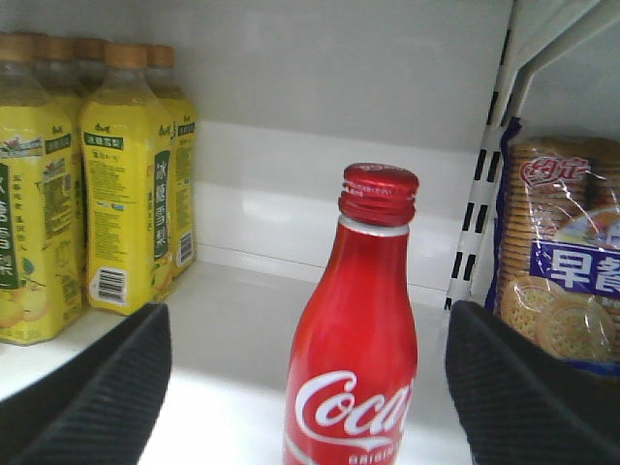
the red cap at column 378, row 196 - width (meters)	0.024
